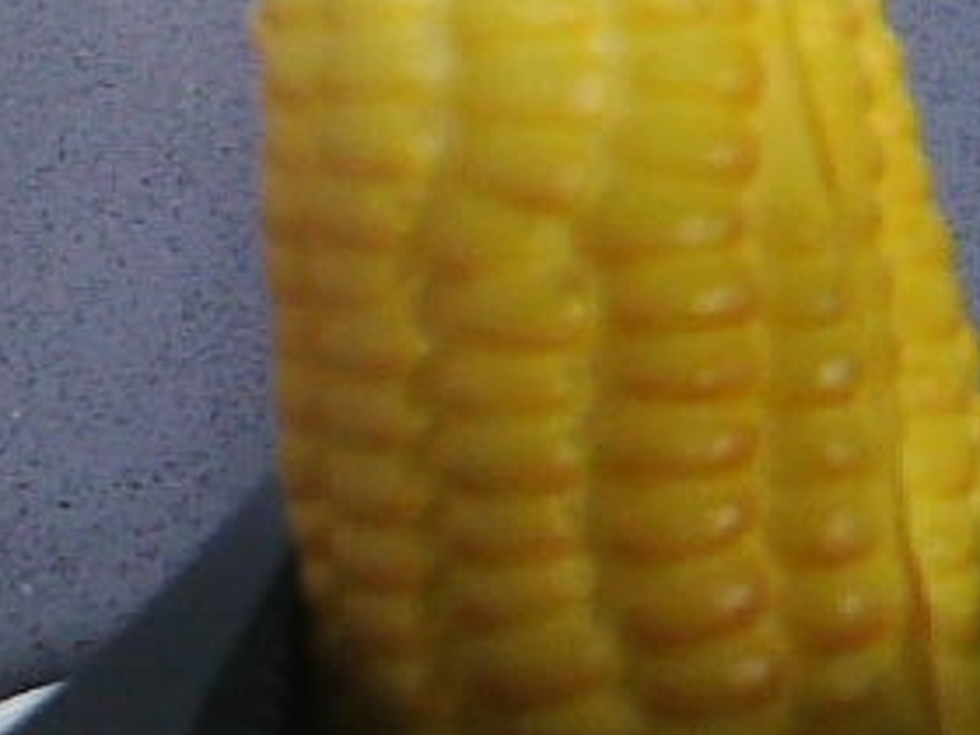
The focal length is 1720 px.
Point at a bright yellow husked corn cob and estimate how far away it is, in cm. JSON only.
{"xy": [649, 509], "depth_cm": 8.9}
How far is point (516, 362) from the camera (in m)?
0.090
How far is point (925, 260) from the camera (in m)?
0.102
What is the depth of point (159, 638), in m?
0.092
